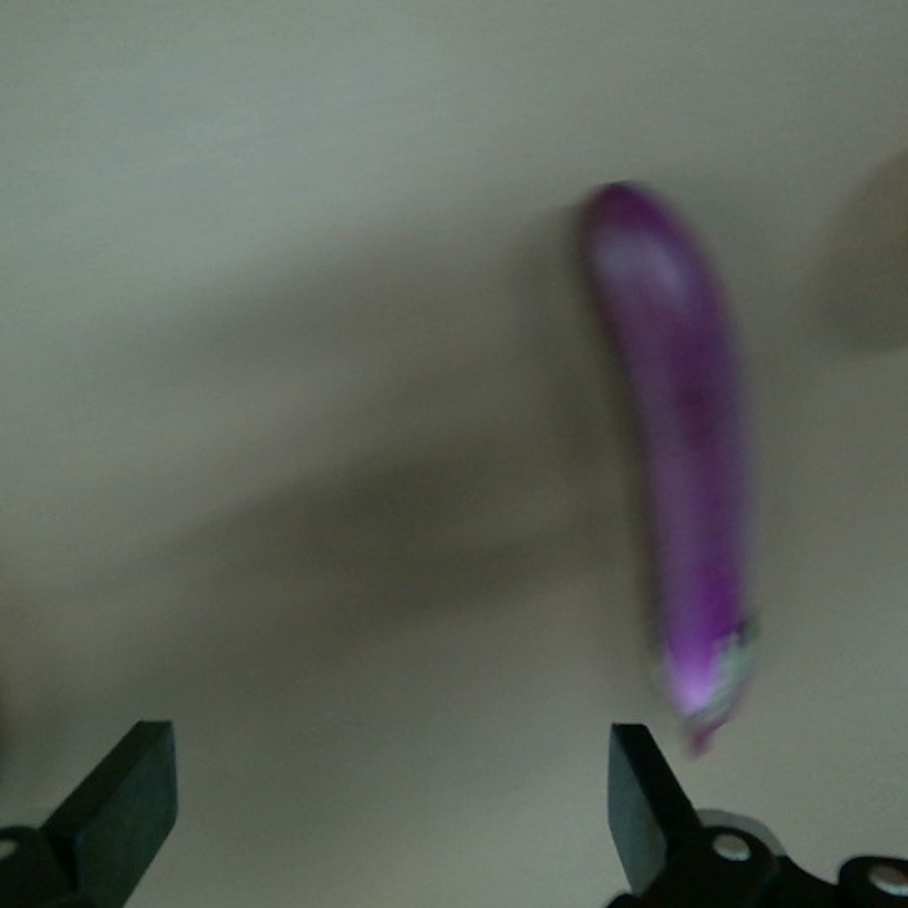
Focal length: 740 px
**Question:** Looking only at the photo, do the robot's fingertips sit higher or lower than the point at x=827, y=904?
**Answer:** higher

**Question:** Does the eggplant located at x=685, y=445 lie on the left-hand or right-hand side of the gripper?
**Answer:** right

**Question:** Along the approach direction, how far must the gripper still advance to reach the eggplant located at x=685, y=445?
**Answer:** 0.108 meters

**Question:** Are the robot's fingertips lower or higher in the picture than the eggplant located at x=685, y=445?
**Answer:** lower

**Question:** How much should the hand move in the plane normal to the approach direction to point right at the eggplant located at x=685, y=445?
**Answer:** 0.099 meters right and 0.059 meters up

